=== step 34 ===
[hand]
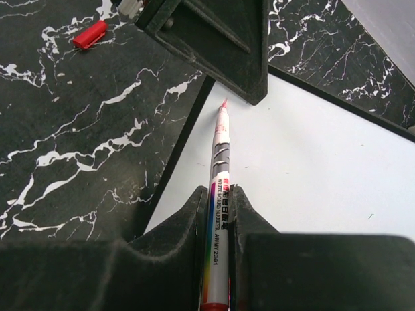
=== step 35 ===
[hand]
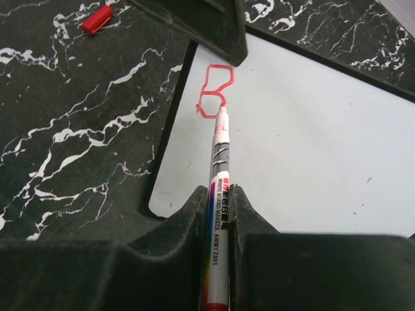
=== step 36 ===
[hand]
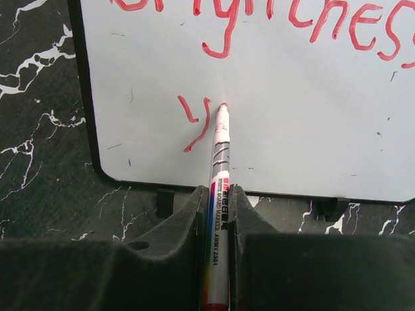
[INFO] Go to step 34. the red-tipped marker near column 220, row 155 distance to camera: 15.6 cm
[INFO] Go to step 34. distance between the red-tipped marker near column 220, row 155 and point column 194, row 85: 23.3 cm
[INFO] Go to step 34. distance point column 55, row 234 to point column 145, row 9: 24.2 cm
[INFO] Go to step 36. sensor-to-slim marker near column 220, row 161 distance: 15.2 cm
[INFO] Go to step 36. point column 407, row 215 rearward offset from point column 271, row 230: 21.5 cm
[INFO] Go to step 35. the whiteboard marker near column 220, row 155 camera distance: 15.5 cm
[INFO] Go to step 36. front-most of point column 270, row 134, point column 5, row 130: Point column 270, row 134
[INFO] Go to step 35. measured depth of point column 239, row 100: 21.5 cm
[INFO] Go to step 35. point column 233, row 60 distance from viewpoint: 18.8 cm
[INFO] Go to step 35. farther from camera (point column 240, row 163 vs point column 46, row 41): Point column 46, row 41
